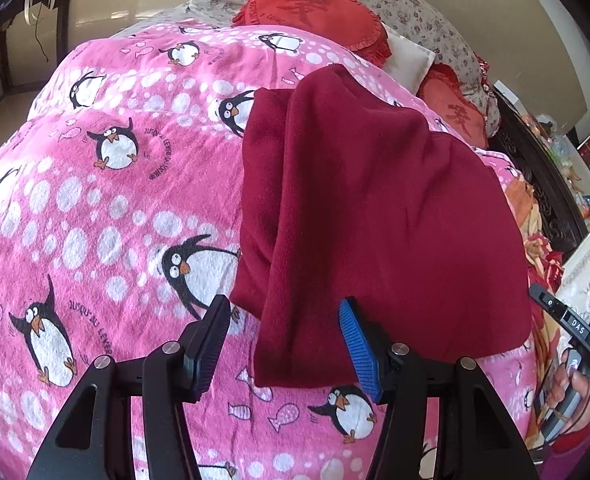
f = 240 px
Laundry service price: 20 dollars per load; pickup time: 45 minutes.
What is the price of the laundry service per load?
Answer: The laundry service costs 20 dollars per load.
What depth would a depth sensor at the camera report for the spot at (x=77, y=285) (mm)? Digits only.
Answer: 95
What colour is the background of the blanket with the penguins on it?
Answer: The blanket's background is pink.
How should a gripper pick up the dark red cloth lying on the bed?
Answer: Pinch a fold and lift gently.
Looking at this photo, what's the depth of the pink penguin blanket located at (x=89, y=206) (mm)? Digits only.
Answer: 110
Tell me the distance from the viewpoint to the dark red garment located at (x=382, y=206). [mm] Digits only.
Answer: 152
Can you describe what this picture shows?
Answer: Two black grippers reach toward a dark red piece of cloth lying on a pink blanket with penguins on it, with red cushions behind and a person's hand holding a device at the right.
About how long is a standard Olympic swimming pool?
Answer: An Olympic swimming pool is 50 metres long.
